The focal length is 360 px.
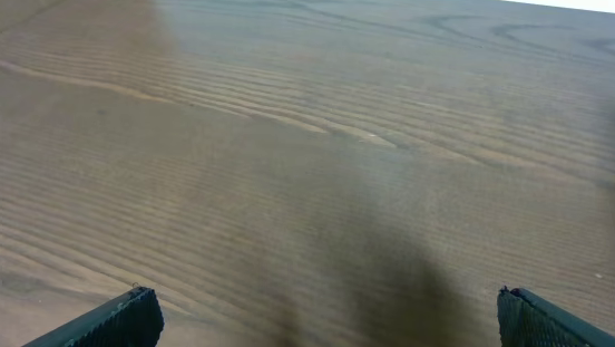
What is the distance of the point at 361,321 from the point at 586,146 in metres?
0.258

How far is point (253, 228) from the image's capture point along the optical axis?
261mm

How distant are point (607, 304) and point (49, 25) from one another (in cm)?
65.5

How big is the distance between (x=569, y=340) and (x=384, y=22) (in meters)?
0.466

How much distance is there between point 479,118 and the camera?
333 millimetres

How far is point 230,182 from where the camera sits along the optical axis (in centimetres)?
29.1

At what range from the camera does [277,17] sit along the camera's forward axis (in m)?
0.486

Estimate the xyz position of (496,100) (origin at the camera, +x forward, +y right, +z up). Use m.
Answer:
(0.350, 0.188, 0.072)

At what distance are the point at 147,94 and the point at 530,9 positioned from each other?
50.6cm

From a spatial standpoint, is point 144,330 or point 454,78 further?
point 454,78

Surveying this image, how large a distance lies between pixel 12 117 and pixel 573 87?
0.560 m

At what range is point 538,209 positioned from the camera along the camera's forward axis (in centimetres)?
26.2

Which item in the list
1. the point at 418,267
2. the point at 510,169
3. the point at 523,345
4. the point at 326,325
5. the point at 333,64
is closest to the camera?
the point at 523,345

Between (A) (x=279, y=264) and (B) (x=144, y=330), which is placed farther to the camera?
(A) (x=279, y=264)

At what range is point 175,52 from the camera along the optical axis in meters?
0.430

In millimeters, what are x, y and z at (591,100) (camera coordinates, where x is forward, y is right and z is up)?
(346, 283, 73)

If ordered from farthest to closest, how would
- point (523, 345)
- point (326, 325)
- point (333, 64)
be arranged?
point (333, 64) > point (326, 325) > point (523, 345)

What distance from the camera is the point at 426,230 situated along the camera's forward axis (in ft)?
0.832

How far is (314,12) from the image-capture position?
19.34 inches

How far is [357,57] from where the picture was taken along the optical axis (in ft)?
1.355

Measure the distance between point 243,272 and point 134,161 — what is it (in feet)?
0.485

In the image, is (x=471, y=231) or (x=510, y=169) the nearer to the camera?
(x=471, y=231)

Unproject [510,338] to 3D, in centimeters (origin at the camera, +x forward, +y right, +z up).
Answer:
(8.5, 5.0, -4.0)
